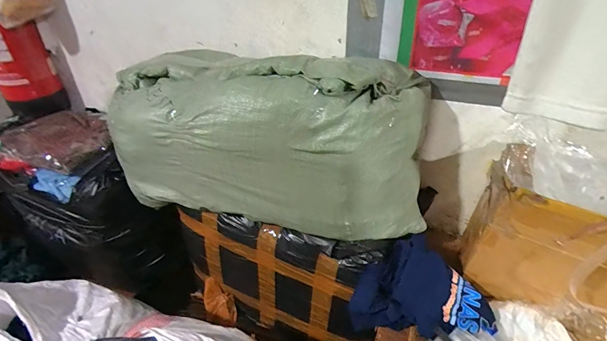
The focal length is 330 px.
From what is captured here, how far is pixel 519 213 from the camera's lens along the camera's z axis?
555mm

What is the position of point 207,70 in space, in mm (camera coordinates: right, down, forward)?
(-184, -192, 640)

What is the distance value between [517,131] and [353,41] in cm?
37.5

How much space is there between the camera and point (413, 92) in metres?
0.596

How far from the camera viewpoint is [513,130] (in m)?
0.662

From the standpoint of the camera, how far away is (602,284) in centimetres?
54.3

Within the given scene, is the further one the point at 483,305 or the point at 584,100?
the point at 483,305

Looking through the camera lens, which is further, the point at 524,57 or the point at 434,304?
the point at 434,304

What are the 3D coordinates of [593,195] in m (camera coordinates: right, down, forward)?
(0.518, 0.045, 0.597)

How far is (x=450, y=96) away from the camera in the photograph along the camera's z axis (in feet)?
2.246

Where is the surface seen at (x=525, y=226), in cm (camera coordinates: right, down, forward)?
(37.4, 9.5, 56.4)

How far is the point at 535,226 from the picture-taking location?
556 millimetres

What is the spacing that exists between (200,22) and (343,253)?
844mm

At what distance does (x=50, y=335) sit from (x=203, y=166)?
43.2 centimetres

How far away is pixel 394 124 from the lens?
0.583 metres

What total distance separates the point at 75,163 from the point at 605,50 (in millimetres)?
1056

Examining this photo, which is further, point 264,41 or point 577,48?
point 264,41

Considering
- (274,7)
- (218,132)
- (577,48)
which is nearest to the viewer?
(577,48)

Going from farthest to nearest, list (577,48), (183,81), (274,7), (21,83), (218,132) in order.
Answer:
(21,83)
(274,7)
(183,81)
(218,132)
(577,48)

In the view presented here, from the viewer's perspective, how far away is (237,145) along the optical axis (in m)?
0.585

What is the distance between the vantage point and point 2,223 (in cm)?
107.6

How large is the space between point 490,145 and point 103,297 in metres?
0.898

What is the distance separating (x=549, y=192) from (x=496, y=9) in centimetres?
33.6
